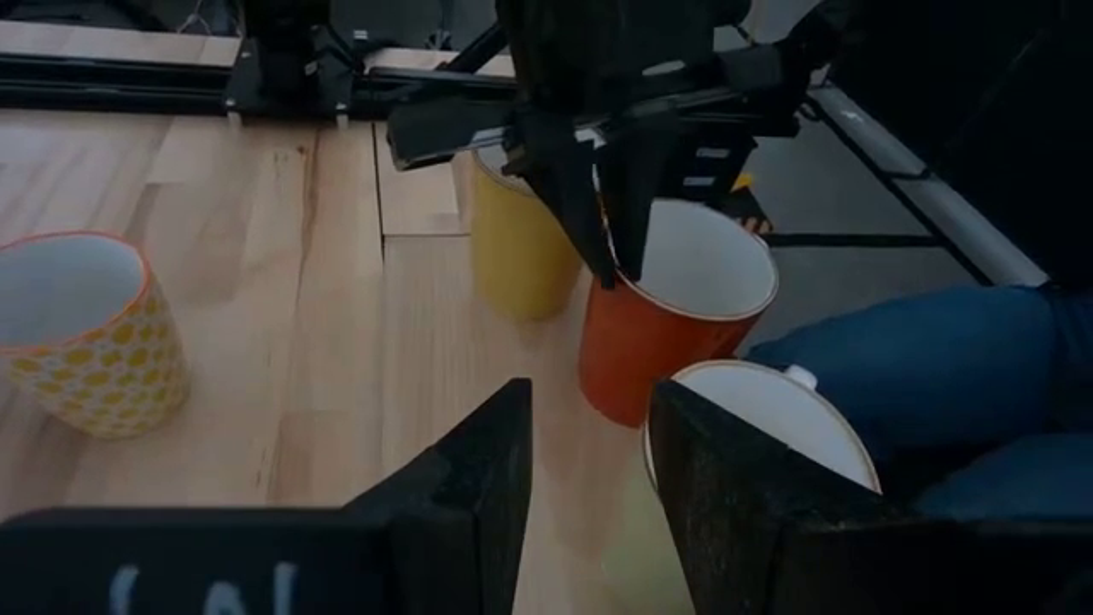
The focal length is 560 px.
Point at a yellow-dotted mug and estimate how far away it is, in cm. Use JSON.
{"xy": [93, 359], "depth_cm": 27.9}
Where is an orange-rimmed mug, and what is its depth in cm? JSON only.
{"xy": [677, 316], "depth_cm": 27.1}
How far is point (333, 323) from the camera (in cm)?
42.7
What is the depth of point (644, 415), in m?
0.35
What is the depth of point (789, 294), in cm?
183.7
